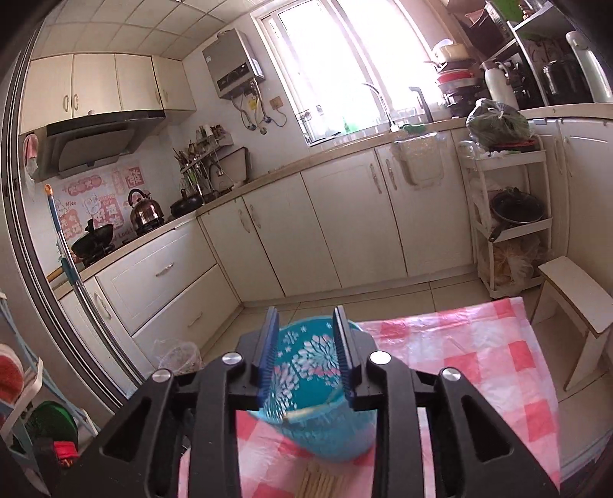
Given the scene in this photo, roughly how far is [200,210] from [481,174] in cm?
149.5

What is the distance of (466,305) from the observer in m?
0.87

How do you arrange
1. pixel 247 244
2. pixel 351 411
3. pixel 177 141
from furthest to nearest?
pixel 177 141
pixel 247 244
pixel 351 411

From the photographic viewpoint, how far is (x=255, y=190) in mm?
1209

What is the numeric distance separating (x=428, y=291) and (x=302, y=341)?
104.6 centimetres

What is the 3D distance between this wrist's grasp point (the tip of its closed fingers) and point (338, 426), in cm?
11.7

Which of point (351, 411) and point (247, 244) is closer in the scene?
point (351, 411)

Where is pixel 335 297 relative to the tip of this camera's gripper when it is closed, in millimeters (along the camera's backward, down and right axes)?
(-1233, 201, 168)

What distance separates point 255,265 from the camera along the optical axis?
1433mm

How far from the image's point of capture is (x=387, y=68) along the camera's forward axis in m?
1.16

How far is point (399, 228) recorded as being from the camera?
1.06 m

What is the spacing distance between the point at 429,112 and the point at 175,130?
6.730ft

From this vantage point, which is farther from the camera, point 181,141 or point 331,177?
point 181,141

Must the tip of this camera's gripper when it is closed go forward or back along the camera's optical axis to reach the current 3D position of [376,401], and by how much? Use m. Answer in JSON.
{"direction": "back", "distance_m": 0.063}

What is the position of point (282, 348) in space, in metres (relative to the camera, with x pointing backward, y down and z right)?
(-0.261, 0.108, -0.028)

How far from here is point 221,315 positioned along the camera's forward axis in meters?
1.45

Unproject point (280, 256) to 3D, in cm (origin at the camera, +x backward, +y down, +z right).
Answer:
(-135.1, 0.1, -15.1)

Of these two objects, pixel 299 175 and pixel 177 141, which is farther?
pixel 177 141

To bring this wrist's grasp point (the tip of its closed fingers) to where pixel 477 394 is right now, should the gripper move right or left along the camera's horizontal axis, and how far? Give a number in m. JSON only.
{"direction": "right", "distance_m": 0.055}

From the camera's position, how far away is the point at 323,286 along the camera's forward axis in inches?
53.18

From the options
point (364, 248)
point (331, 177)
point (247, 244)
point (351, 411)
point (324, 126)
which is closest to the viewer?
point (351, 411)

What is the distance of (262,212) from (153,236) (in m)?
0.63

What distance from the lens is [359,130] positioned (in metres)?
1.42

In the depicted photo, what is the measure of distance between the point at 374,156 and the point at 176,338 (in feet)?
4.21

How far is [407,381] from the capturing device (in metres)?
0.07

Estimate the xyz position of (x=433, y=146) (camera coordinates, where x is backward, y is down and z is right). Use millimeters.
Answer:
(-733, -420, 483)

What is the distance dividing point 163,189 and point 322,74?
5.207 ft
